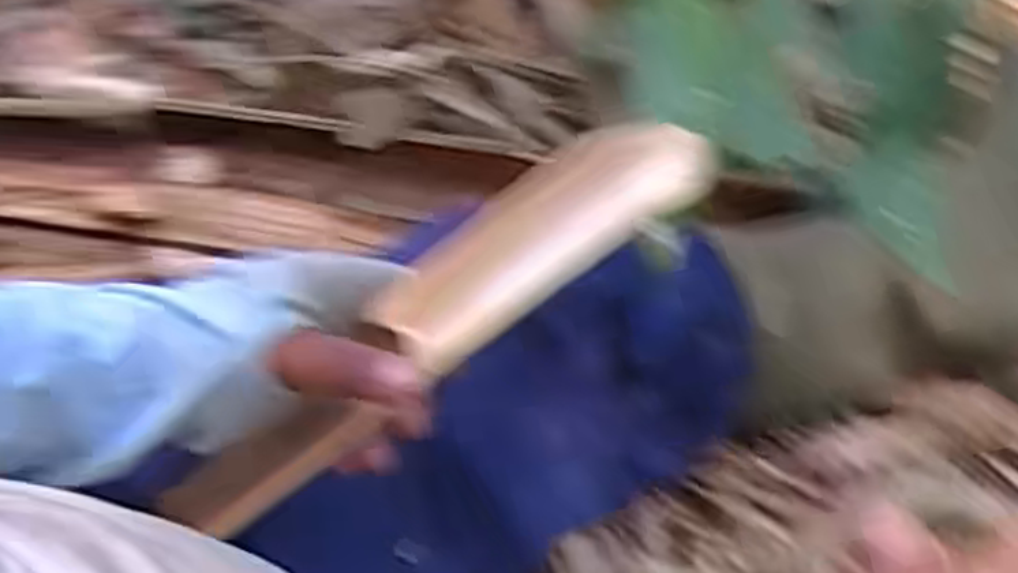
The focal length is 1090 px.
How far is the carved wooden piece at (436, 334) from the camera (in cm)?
46.7
